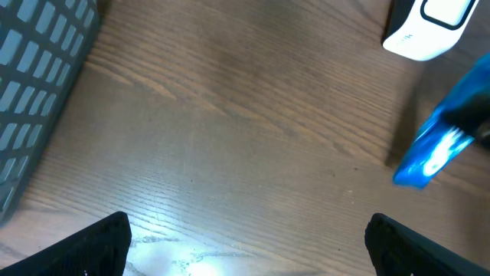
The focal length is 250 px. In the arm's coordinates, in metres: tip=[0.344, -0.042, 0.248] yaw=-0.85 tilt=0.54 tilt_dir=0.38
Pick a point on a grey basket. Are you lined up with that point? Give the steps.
Grey basket: at (48, 27)
Where the gripper would land: (209, 170)
Error right in the picture ≈ -0.149 m
Error up in the picture ≈ 0.136 m
Picture right, in the arm's axes = (cos(yaw), sin(yaw)) = (cos(-0.85), sin(-0.85)) = (0.660, -0.751)
Picture up, in the arm's axes = (-sin(yaw), cos(yaw)) = (0.751, 0.660)
Move = error right · picture right + error up · picture up = -0.149 · (0.660, -0.751) + 0.136 · (0.751, 0.660) = (0.004, 0.202) m
Goal = tip + move = (0.344, -0.042) + (0.004, 0.202) = (0.348, 0.160) m
Distance to move = √(0.004² + 0.202²) = 0.202 m
Lined up (within 0.02 m)? 0.202 ≥ 0.02, so no
